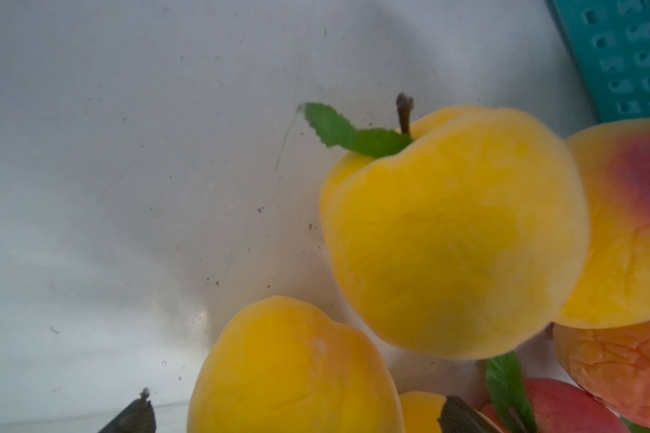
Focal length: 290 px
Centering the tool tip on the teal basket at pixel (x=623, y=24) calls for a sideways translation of 129 millimetres to the right.
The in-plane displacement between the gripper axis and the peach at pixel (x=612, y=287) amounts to 106 millimetres to the right and 33 millimetres up.
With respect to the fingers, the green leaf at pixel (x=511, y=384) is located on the right.
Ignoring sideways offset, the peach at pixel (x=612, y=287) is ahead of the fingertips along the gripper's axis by 16 millimetres.
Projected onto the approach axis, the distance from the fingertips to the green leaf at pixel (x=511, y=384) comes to 48 millimetres.
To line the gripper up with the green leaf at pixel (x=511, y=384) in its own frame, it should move 123 millimetres to the right and 49 millimetres down.
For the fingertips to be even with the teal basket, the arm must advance 72 millimetres.
